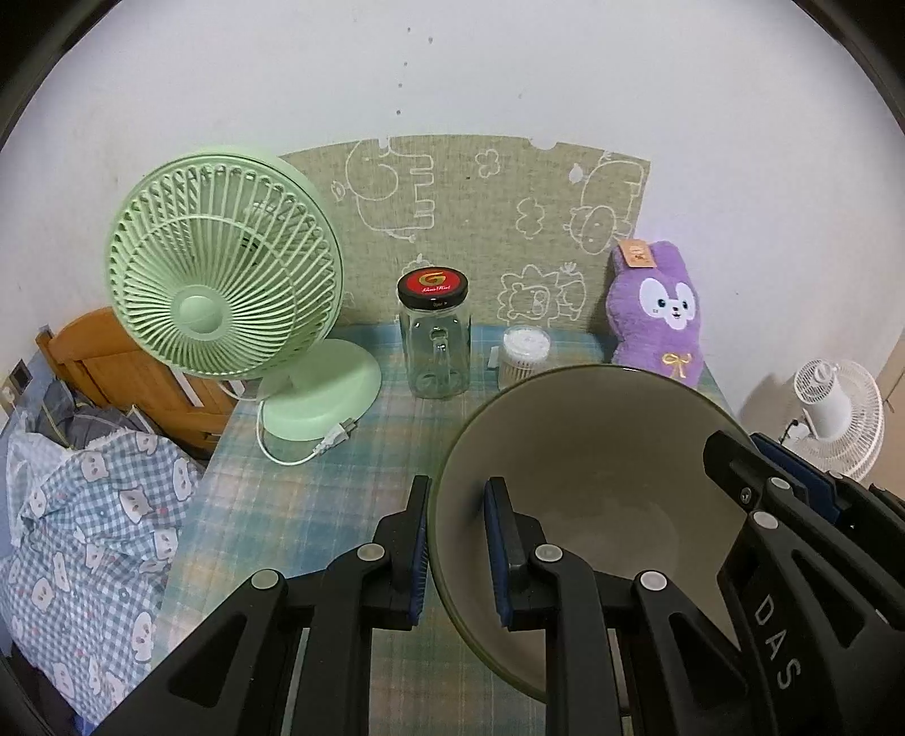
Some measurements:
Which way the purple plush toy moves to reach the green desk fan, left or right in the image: left.
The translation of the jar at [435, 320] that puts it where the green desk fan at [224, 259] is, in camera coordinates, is 128 mm left, 15 mm up and 159 mm back.
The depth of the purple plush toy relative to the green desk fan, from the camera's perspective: farther.
